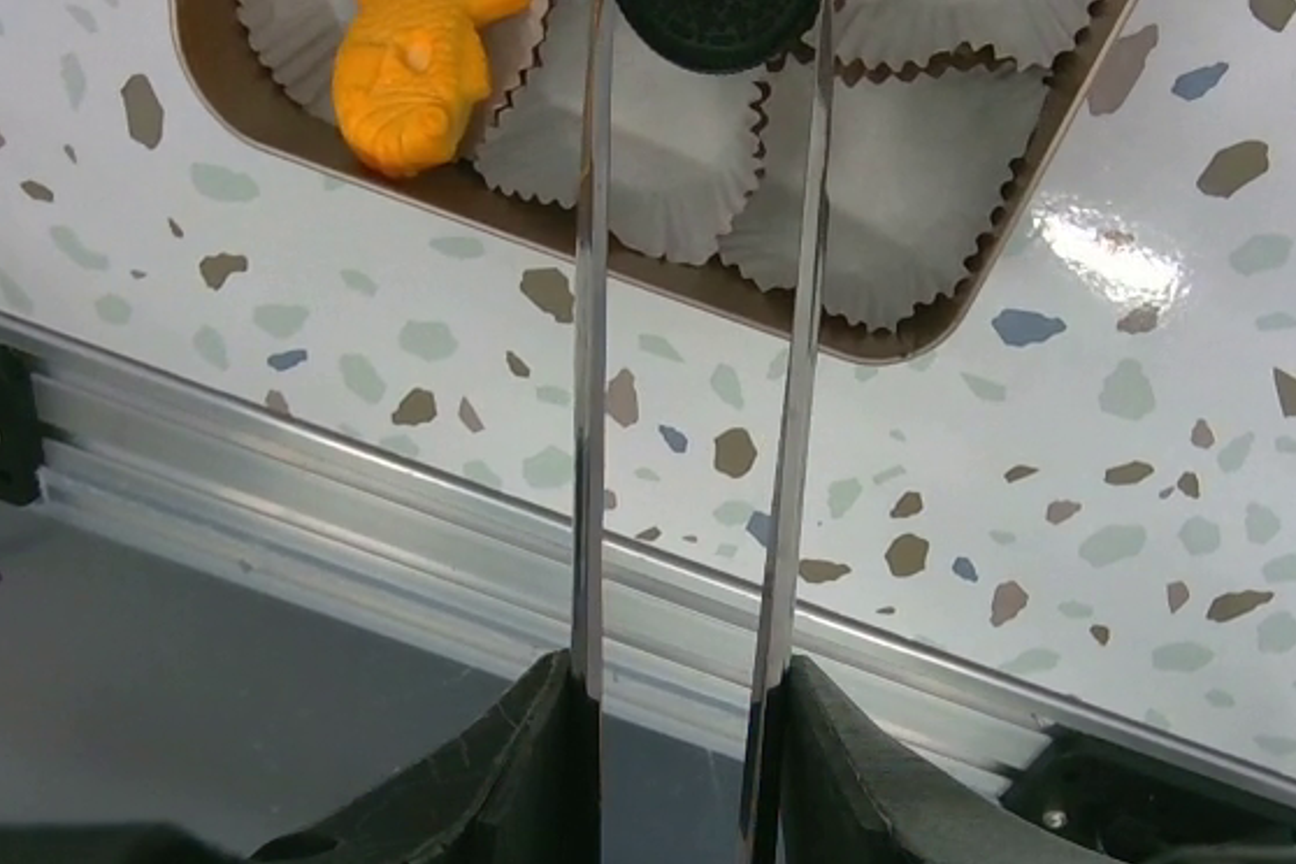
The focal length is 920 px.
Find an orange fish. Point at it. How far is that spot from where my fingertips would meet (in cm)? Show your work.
Where the fingertips would meet: pixel (678, 677), depth ≈ 14.9 cm
Orange fish: pixel (414, 63), depth ≈ 20.7 cm
Forward = object depth − fingertip depth = 20.7 − 14.9 = 5.8 cm
Right of the fingertips ≈ -6.1 cm
Down from the fingertips ≈ -13.3 cm
Straight-line distance = √(forward² + right² + down²) = √(5.8² + (-6.1)² + (-13.3)²) = 15.7 cm
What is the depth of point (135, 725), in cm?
45.7
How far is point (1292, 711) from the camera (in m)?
0.33
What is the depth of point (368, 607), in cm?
37.6
